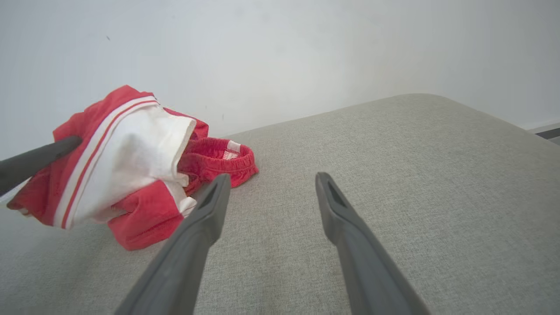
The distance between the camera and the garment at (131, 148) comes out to 0.20 m.
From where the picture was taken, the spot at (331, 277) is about 0.16 m away.
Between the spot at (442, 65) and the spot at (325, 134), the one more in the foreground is the spot at (325, 134).
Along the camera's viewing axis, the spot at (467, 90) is 0.58 m out.
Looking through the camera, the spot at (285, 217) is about 0.21 m away.
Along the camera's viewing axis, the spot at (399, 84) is 0.57 m out.
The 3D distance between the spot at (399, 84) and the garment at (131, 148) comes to 0.62 m.
